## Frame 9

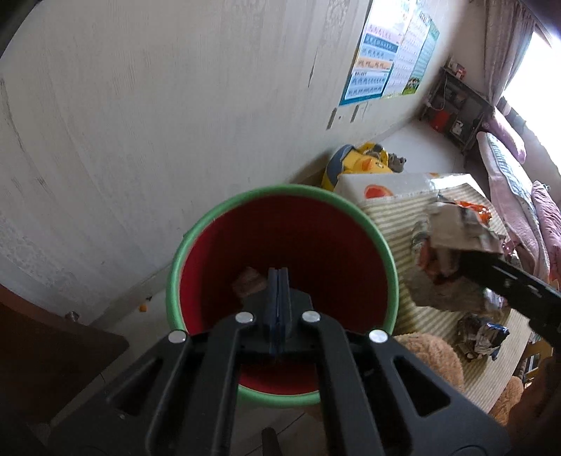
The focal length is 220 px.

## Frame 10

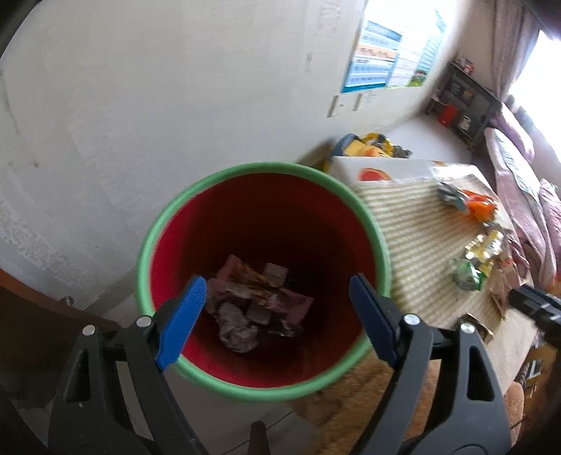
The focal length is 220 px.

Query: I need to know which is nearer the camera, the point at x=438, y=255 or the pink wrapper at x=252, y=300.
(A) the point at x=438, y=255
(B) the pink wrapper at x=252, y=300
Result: A
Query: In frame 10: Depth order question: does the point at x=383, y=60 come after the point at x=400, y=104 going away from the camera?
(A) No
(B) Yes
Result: A
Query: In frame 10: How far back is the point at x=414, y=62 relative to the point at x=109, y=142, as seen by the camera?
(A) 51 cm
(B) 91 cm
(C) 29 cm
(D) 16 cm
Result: A
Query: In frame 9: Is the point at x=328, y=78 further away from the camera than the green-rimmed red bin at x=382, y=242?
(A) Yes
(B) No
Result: A
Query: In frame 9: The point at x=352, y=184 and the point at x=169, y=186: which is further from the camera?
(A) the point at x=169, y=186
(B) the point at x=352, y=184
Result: A
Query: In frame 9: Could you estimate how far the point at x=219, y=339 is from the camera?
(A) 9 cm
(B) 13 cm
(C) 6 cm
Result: C
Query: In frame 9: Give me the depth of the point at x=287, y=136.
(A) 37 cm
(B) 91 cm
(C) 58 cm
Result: C
